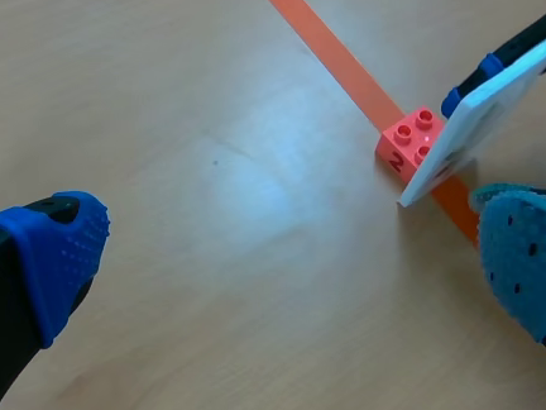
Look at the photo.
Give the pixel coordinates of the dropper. No dropper in view, so I can't say.
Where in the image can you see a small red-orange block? x=411, y=139
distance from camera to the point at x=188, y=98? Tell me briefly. The point at x=188, y=98 lies at roughly 11.3 inches from the camera.
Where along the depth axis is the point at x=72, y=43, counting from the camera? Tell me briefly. The point at x=72, y=43 has a depth from the camera of 11.8 inches.
